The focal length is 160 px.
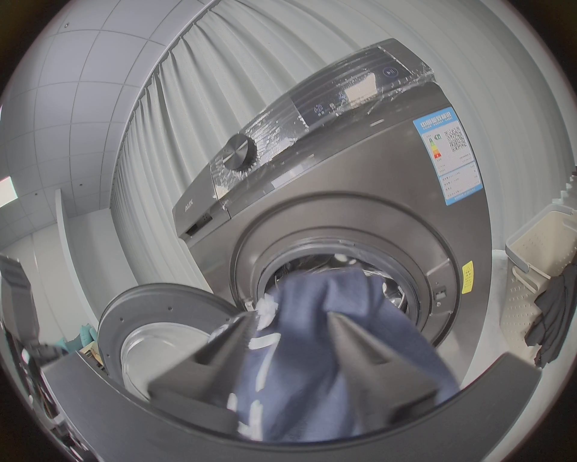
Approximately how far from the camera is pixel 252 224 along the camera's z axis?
266 mm

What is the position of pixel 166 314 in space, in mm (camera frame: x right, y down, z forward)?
(-262, 179, 253)

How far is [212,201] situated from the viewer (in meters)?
0.272

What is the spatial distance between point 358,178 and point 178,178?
1336 mm

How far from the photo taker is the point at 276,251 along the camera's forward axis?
0.888 ft

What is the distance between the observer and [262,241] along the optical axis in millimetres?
275

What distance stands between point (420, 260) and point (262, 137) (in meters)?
0.288

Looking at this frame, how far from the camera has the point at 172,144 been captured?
0.987m

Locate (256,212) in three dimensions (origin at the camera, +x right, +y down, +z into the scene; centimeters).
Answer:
(-5.4, -3.0, 25.4)

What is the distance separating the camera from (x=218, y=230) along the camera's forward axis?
30.2 cm

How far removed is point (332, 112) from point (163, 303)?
17.52 inches

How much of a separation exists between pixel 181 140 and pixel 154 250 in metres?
1.349

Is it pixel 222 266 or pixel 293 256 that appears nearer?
pixel 293 256

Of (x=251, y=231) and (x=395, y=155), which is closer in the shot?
(x=395, y=155)

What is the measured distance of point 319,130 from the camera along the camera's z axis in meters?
0.171

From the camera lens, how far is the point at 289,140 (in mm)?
188

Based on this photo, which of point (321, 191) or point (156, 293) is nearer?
point (321, 191)
